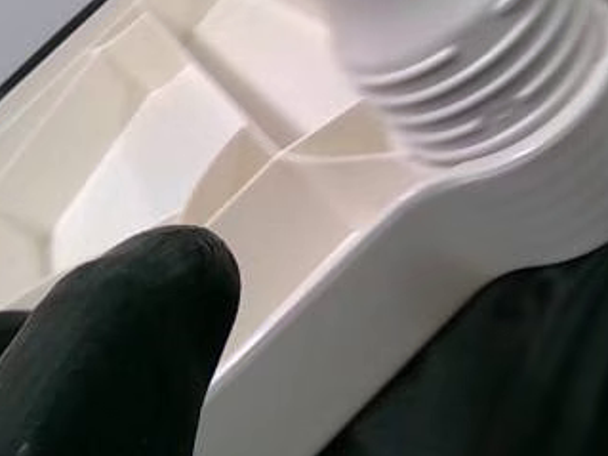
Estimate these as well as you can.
Operator: Between the spot at (265, 147) and the spot at (603, 378), which is further from where the shot was taken?
Robot: the spot at (265, 147)
Operator: Measure the socket at (544, 163) to the spot at (324, 140), straight line. Report lengths in m.
Robot: approximately 0.08 meters
Operator: If I'm looking through this camera, how far away is the socket at (544, 163), in m?
Robot: approximately 0.15 meters
Operator: What is the direct line distance between the spot at (460, 386) and the spot at (603, 378), in m?
Robot: approximately 0.03 meters
Operator: What's the distance to the spot at (344, 302) from the camera position, in m?
Robot: approximately 0.17 meters
Operator: please estimate depth for the spot at (538, 310)
Report lengths in m.
Robot: approximately 0.17 meters
Operator: From the camera, how far is the spot at (458, 264), in m?
Robot: approximately 0.17 meters
